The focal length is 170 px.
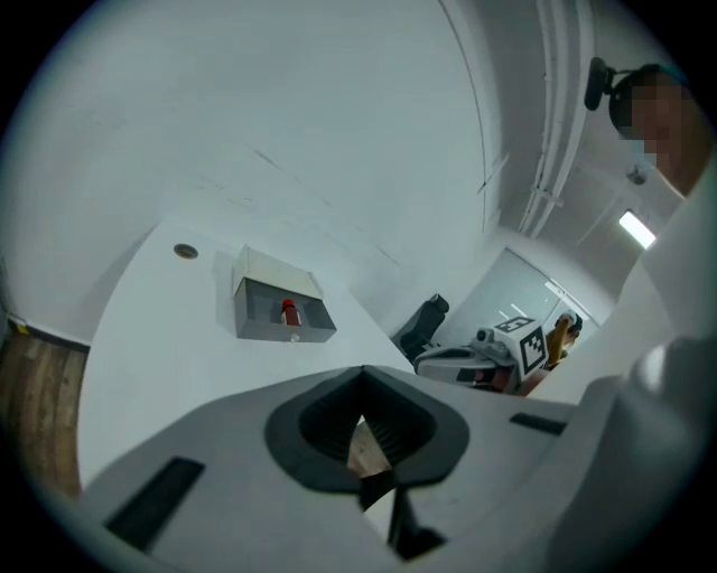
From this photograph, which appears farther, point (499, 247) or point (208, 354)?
point (499, 247)

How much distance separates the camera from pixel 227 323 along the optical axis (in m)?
0.271

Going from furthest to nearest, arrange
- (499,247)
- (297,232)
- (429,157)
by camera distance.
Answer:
1. (499,247)
2. (429,157)
3. (297,232)

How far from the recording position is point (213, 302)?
0.279m

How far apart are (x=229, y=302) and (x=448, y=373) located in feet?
1.367

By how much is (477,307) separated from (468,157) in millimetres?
1847

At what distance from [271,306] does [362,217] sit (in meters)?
0.520

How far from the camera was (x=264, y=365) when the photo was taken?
0.263 meters

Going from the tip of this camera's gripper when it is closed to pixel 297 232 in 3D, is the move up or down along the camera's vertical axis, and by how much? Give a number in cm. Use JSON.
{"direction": "up", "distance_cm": 24.8}

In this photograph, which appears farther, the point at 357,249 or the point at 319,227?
the point at 357,249

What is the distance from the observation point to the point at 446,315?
85.98 inches

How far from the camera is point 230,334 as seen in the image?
0.259m

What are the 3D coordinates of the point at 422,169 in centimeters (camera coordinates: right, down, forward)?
(30.5, -56.3, 69.7)

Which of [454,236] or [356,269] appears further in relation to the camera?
[454,236]

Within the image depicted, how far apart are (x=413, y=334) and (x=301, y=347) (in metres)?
1.779

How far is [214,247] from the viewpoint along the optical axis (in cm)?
39.9

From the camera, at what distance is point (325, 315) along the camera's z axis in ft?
1.525

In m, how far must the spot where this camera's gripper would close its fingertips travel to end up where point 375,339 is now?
0.581

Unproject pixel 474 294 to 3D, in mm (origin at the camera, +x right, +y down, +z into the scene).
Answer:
(1552, 131, 2033)

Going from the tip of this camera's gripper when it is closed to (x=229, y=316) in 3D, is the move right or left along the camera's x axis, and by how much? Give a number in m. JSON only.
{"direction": "left", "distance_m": 0.270}

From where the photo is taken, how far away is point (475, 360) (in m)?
0.175

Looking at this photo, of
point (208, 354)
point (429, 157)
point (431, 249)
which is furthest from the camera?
point (431, 249)

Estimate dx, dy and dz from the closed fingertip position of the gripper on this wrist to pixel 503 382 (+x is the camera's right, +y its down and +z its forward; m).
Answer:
(0.167, 0.065, 0.042)

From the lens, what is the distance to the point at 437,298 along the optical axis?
1991 mm

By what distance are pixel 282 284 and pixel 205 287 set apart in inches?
7.00

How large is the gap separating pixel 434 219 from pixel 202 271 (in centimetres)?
116.8

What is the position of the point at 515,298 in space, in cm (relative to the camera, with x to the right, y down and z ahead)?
(201.6, 16.9, 172.2)
